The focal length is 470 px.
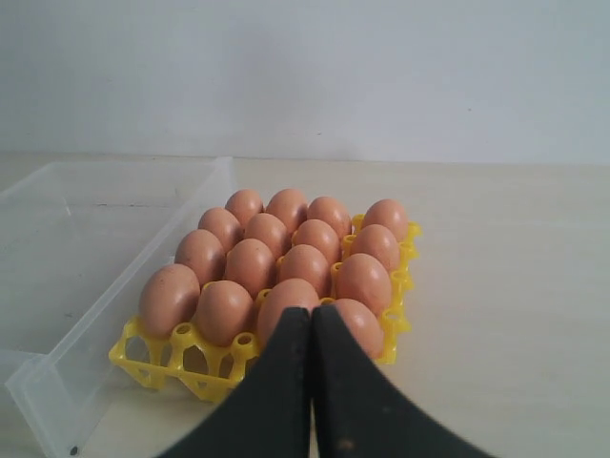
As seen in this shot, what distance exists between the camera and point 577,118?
24.60 inches

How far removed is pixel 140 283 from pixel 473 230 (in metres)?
0.35

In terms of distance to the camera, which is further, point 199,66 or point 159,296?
point 199,66

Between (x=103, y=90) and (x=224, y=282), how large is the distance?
0.52m

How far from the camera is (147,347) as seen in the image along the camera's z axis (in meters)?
0.35

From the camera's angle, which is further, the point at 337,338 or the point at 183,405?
the point at 183,405

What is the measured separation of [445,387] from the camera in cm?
34.3

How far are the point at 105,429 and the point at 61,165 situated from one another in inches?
14.65

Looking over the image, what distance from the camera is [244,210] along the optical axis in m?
0.47

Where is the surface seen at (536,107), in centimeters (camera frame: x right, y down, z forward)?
(30.7, -13.7, 62.6)

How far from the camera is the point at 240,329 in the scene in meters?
0.34

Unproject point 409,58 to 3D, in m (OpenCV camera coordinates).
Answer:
(0.140, -0.201, 0.623)

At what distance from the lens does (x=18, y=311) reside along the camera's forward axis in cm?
43.9

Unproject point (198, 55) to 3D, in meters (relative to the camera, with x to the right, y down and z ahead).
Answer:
(-0.149, -0.222, 0.673)

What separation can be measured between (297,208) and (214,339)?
16.7cm

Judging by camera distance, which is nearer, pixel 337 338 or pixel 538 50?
pixel 337 338

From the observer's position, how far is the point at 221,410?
0.07 metres

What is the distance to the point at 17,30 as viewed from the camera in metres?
0.70

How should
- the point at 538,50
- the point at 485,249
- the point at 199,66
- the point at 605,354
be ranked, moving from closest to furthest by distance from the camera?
1. the point at 605,354
2. the point at 485,249
3. the point at 538,50
4. the point at 199,66

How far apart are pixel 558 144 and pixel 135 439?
0.61m

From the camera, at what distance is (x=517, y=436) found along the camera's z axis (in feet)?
1.01

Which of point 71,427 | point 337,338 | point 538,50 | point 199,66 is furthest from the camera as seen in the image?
point 199,66

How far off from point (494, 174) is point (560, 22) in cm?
19.9
